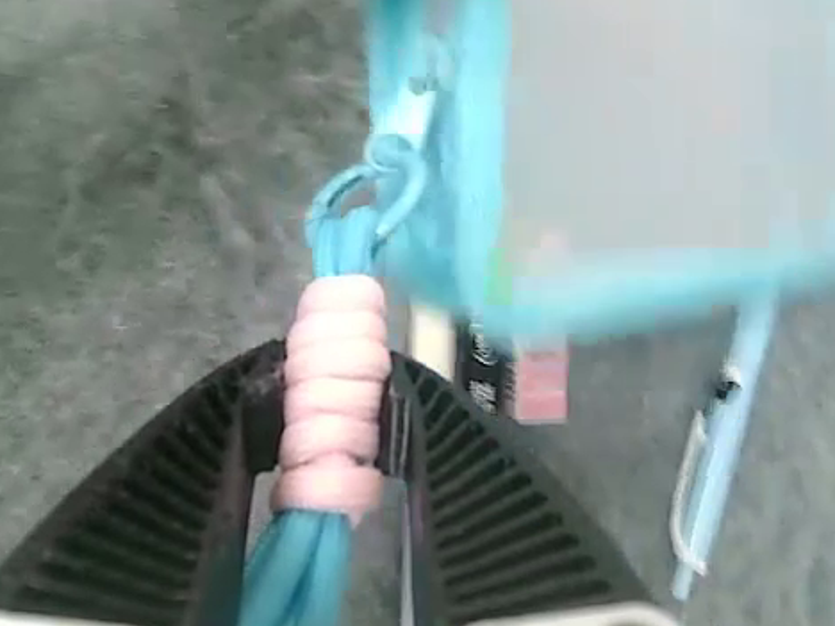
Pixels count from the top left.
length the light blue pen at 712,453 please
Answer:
10.0 centimetres
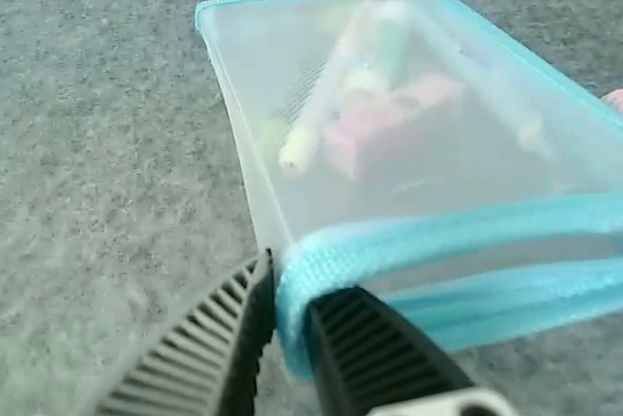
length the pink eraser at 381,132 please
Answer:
6.8 centimetres
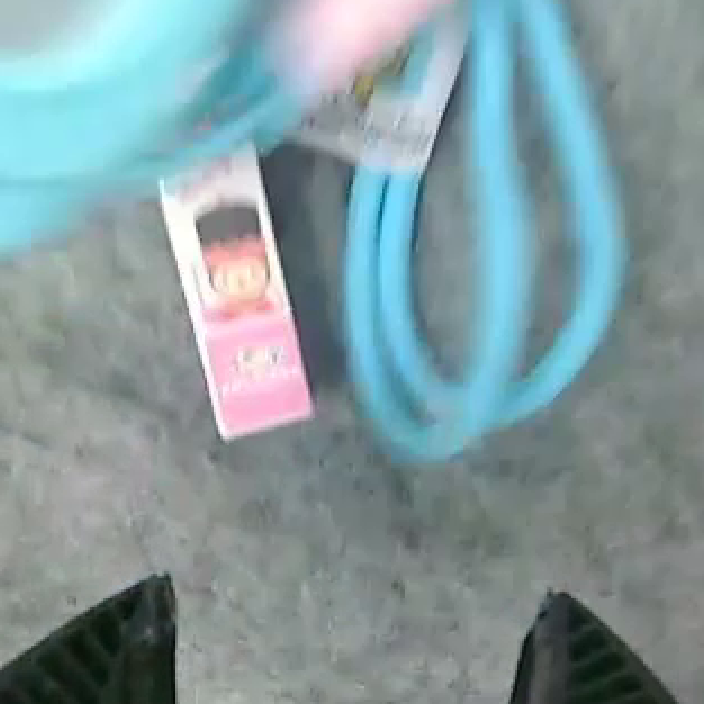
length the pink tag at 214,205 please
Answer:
4.4 centimetres
